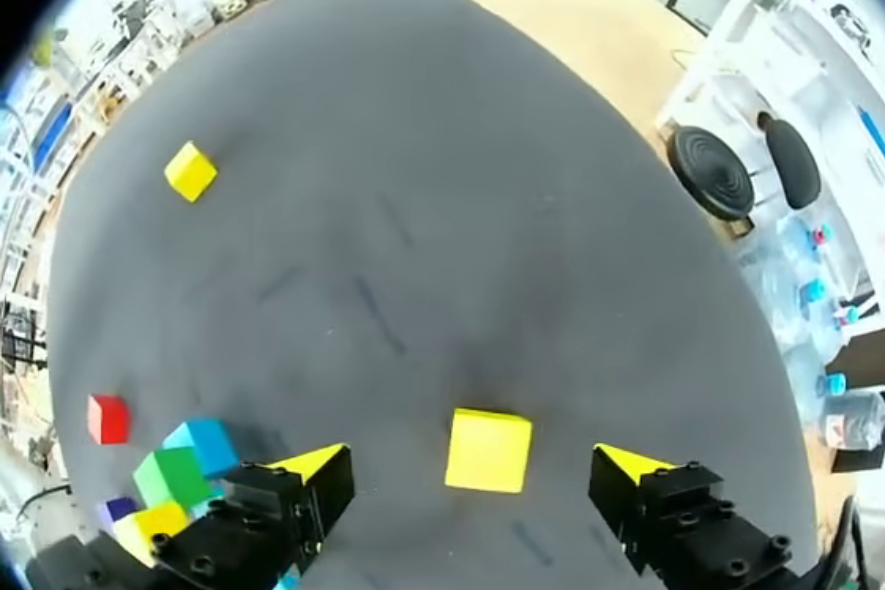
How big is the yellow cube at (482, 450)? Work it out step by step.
True size ≈ 3.1 cm
Endpoints: (450, 446), (527, 457)
Size in the image = √((527 − 450)² + (457 − 446)²) = 78 px
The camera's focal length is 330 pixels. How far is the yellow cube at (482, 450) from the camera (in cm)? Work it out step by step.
Depth = focal length × true size ÷ size in the image = 330 × 3.1 ÷ 78 = 13.1 cm
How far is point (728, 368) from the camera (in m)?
0.169
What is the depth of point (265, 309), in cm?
15.8
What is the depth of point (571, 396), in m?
0.161
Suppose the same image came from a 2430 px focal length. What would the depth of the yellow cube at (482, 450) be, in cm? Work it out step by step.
Depth = focal length × true size ÷ size in the image = 2430 × 3.1 ÷ 78 = 96.6 cm
